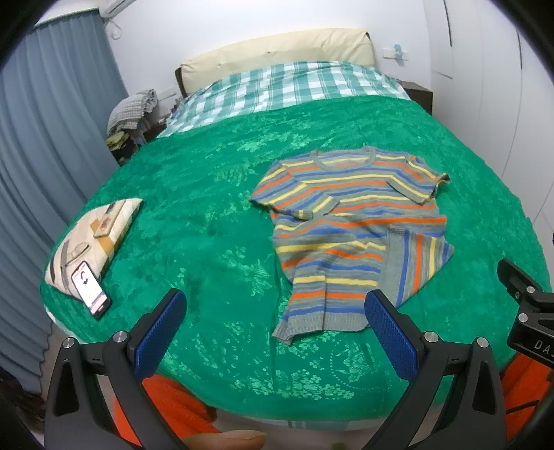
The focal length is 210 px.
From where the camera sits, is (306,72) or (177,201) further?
(306,72)

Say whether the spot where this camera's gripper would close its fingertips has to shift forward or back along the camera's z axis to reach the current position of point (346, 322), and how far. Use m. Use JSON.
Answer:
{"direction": "forward", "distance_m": 0.156}

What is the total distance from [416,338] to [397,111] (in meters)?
1.054

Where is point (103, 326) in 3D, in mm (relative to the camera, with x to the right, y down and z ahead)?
(-424, 239, 362)

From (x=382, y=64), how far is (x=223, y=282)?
2.168m

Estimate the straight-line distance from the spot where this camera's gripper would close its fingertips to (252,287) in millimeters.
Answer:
247

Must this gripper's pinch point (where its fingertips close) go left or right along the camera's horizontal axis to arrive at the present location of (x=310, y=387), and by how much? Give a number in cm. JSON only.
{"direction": "right", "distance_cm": 5.1}

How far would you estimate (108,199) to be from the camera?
79.5 centimetres

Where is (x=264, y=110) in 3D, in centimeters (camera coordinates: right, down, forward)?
(-5.9, -68.8, 109.3)

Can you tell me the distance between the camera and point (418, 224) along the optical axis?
1.159ft

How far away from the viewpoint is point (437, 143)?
0.536 m

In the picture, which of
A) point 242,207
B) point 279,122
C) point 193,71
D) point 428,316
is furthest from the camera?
point 193,71

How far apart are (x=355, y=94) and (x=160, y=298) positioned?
1355 mm

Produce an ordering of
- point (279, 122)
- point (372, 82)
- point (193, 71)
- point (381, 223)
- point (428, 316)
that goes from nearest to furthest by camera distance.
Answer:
point (428, 316)
point (381, 223)
point (279, 122)
point (372, 82)
point (193, 71)

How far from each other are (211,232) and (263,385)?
13.64 inches

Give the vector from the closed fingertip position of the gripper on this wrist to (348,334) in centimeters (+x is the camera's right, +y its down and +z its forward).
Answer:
(11.0, 11.9, 14.6)

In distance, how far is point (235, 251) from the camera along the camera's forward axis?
43.1 centimetres

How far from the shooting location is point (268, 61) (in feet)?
4.411

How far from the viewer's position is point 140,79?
1.654 metres

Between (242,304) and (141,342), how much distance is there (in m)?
0.295

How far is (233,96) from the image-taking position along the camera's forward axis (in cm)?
136.6

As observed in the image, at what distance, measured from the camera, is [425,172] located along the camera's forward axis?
0.436 meters

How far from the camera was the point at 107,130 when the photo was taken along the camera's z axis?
164.3 cm

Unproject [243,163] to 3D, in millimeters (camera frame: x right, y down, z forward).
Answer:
(-100, -219, 671)

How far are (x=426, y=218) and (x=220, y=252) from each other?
43.3cm

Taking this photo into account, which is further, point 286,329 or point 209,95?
point 209,95

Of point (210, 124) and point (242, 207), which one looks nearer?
point (242, 207)
